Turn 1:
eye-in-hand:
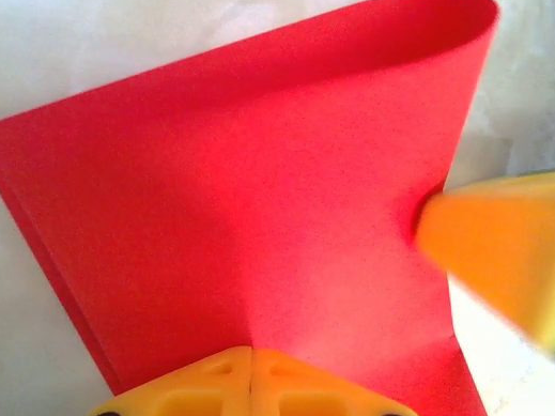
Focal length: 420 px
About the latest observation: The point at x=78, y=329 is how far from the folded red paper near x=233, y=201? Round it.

3 cm

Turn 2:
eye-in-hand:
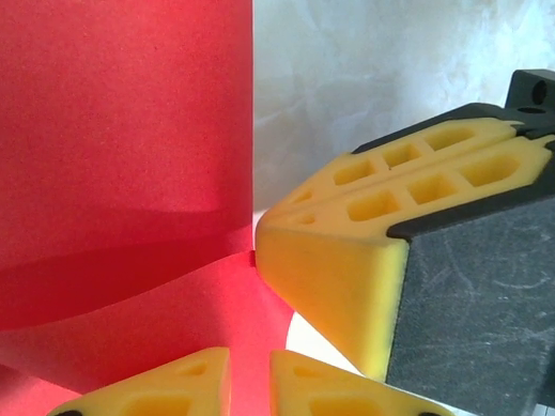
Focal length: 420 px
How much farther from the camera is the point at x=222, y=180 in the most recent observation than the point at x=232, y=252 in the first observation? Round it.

3 cm

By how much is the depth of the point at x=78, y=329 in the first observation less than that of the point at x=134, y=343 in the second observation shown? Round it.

3 cm

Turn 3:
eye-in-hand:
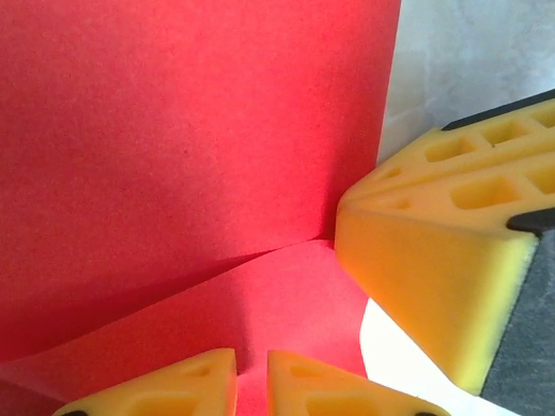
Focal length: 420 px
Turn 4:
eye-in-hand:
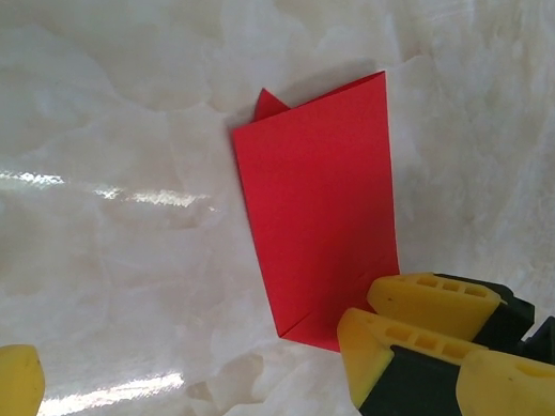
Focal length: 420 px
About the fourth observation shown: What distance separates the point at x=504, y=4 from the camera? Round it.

29 cm

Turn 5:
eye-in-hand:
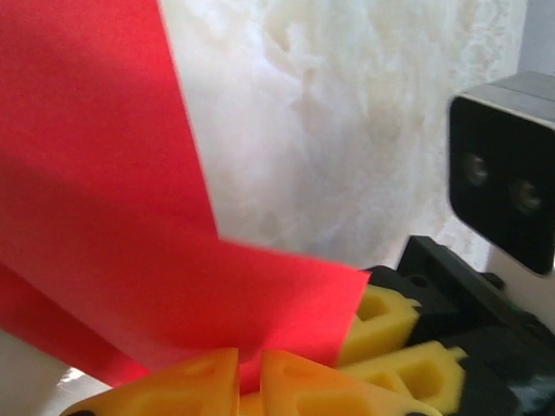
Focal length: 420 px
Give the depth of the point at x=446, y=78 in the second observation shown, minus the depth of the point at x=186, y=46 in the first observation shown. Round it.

13 cm

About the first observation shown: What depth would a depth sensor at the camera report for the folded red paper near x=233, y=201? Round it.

8 cm

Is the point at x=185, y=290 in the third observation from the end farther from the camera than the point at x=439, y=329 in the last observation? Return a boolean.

false

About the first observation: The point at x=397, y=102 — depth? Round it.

9 cm

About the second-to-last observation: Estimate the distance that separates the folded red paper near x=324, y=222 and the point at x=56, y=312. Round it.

12 cm

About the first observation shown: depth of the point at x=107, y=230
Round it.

7 cm

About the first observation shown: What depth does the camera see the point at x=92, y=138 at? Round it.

6 cm

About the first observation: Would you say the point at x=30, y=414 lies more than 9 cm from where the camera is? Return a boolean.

false

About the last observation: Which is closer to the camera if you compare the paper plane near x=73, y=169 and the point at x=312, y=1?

the paper plane near x=73, y=169

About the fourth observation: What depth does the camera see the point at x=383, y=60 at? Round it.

21 cm

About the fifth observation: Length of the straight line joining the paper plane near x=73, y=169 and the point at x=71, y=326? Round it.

3 cm

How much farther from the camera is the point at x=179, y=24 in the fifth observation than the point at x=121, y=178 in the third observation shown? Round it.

3 cm

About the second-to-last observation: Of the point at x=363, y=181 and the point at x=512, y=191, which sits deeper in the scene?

the point at x=512, y=191

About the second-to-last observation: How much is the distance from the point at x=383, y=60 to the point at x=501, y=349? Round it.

15 cm

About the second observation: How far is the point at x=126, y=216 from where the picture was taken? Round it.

10 cm

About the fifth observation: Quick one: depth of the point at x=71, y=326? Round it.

8 cm

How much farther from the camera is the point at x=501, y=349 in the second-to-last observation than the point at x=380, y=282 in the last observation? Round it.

7 cm

